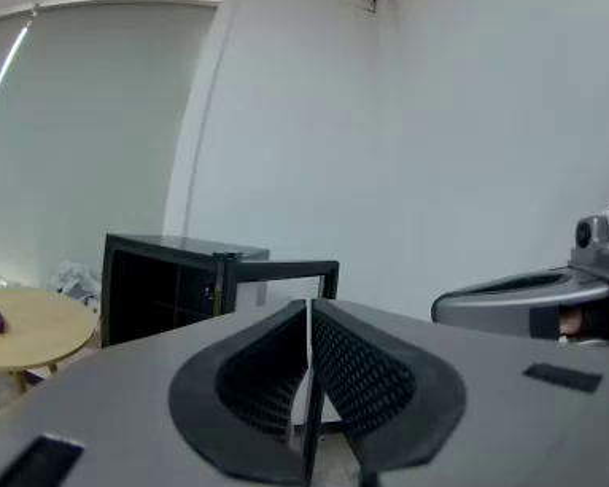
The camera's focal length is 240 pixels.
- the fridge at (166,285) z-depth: 78.0 centimetres
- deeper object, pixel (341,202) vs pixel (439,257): pixel (341,202)
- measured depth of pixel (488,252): 69.0 centimetres
